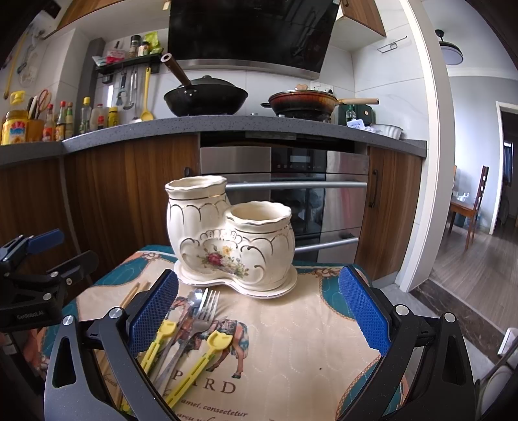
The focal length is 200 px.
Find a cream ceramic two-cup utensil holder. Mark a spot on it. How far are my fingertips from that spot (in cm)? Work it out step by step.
Where the fingertips would meet: at (260, 268), depth ≈ 12.9 cm
Cream ceramic two-cup utensil holder: at (231, 233), depth ≈ 22.6 cm
Forward = object depth - fingertip depth = 22.6 - 12.9 = 9.7 cm
Right of the fingertips ≈ -3.2 cm
Down from the fingertips ≈ -1.4 cm
Total distance = √(forward² + right² + down²) = √(9.7² + (-3.2)² + (-1.4)²) = 10.3 cm
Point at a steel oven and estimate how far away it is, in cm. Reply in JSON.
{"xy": [291, 194], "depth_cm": 60.4}
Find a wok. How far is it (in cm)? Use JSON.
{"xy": [206, 96], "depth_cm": 60.6}
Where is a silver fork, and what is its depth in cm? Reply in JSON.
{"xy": [202, 311], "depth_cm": 22.5}
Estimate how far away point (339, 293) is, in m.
0.250
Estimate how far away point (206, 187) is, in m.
0.220
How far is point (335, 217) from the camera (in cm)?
67.4
